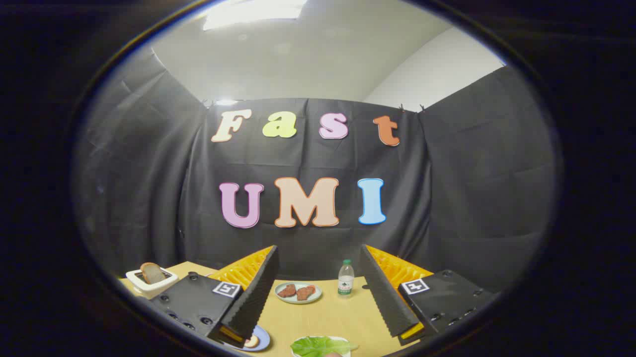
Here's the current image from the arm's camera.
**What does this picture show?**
It shows a two-fingered gripper over a wooden-looking table with food and a bottle on it, in front of a black curtain with colourful letters.

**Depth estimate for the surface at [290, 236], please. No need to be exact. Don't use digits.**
Thirty-three inches.

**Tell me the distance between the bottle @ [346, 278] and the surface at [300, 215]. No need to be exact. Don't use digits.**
Eighteen inches.

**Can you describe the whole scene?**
A wide, round view looks past two black and yellow gripper fingers at a table set with plates of food and a bottle. Behind it hangs dark fabric with large coloured letters on it, and there is a bright ceiling light above.

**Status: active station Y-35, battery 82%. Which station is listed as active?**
The active station is Y-35.

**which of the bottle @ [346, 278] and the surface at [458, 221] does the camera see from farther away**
The surface at [458, 221].

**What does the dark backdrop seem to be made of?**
It seems to be made of fabric.

